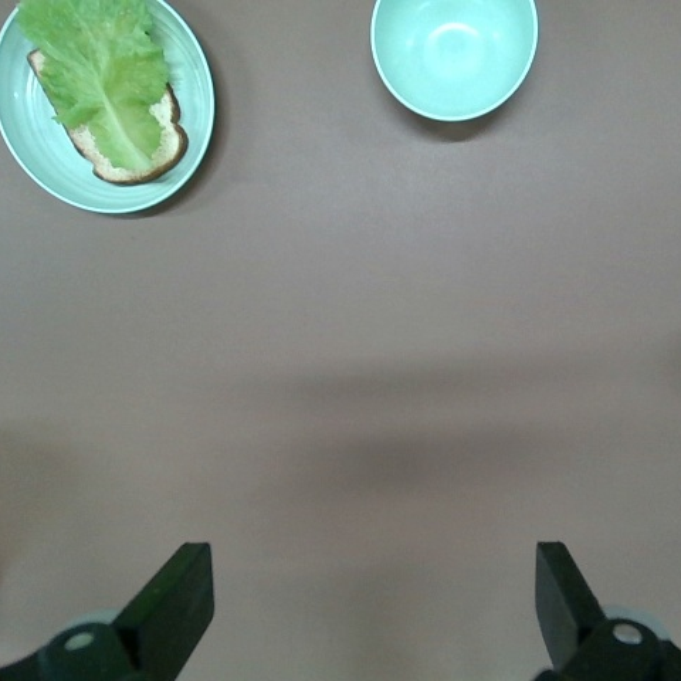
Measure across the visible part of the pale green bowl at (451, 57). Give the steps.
Physical size ≈ 13.0 cm
Opposite edges: (375, 60), (532, 60)
Apparent size = 532 − 375 = 157 px
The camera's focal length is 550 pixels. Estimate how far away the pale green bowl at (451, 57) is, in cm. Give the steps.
Distance from the camera = focal length × physical size / apparent size = 550 × 13.0 / 157 = 45.5 cm
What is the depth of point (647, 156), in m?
0.505
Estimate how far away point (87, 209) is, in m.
0.504
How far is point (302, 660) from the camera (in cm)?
60.6
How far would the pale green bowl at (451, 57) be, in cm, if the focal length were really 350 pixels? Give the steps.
Distance from the camera = focal length × physical size / apparent size = 350 × 13.0 / 157 = 29.0 cm
